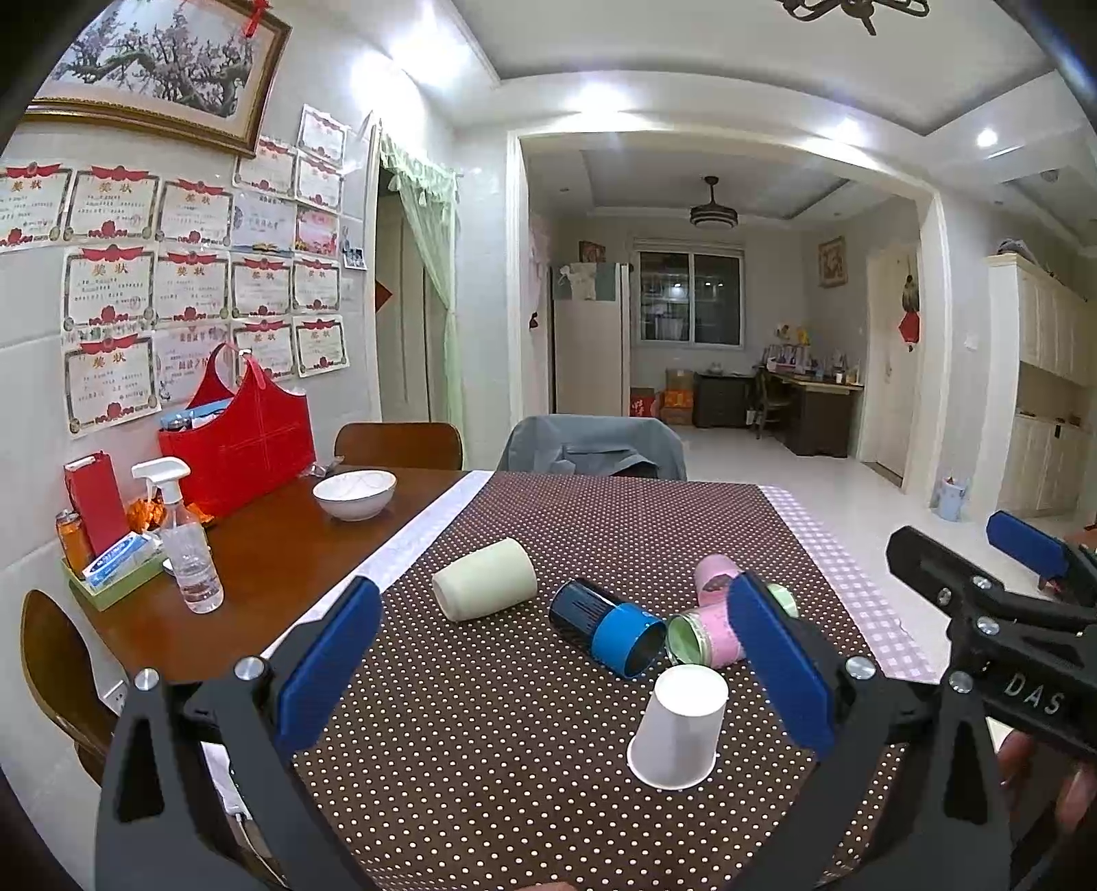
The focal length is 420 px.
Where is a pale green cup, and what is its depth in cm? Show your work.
Position in the image: (485, 580)
Edges: (436, 601), (532, 564)
Size in pixels = sqrt((532 - 436)**2 + (601 - 564)**2) = 103 px
Real size ~ 11.6 cm
Depth = focal length * real size / size in pixels = 420 * 11.6 / 103 = 47.3 cm
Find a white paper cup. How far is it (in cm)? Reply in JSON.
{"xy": [677, 728], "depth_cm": 22.7}
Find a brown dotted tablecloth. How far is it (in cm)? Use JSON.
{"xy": [480, 720], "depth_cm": 31.2}
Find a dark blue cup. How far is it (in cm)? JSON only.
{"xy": [609, 628], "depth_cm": 36.2}
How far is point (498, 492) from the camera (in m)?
0.85
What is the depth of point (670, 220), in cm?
441.9
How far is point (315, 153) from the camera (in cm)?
101.7
